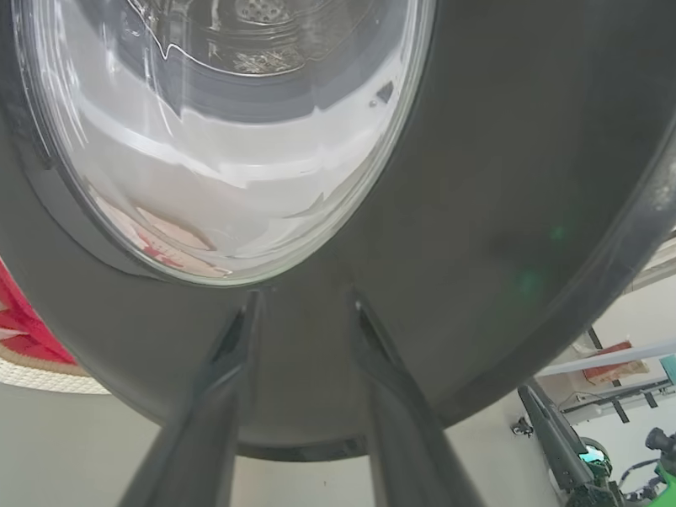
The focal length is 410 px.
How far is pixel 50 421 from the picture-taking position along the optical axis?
0.479 m

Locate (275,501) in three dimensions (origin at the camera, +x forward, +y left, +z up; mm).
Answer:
(689, 108, -436)

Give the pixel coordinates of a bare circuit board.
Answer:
(590, 498)

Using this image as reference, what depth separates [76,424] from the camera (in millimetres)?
501

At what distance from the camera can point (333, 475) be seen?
827 millimetres

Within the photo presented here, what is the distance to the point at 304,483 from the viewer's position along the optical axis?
75.6cm

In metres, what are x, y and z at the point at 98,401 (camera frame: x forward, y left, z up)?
(0.532, 0.335, -0.208)

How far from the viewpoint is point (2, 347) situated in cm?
43.7

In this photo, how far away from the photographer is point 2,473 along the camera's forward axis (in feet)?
1.372

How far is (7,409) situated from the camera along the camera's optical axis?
0.447 metres

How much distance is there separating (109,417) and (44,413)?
84 mm

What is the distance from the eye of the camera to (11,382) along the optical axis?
45.9 cm
